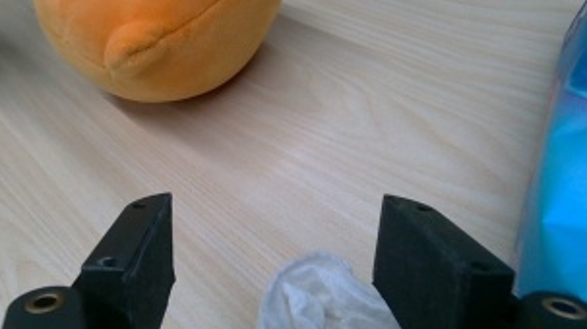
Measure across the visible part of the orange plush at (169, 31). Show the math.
True size: about 11.2 cm
Edge pixels: (45, 31), (266, 31)
Size in pixels = 266 - 45 = 221 px
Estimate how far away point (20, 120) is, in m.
0.276
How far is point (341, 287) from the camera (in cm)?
13.5
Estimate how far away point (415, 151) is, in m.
0.194
